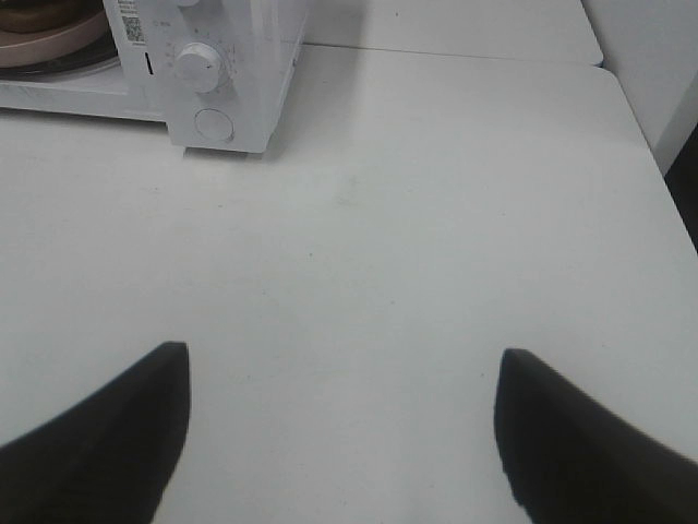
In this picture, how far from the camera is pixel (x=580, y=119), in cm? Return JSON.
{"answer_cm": 59.6}
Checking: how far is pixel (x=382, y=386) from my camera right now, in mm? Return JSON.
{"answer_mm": 374}
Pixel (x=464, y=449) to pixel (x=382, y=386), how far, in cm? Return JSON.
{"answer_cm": 6.5}
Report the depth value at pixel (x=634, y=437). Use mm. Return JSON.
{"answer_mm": 88}
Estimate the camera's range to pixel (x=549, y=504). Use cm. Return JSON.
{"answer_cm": 10.0}
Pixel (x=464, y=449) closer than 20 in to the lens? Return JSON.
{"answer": true}
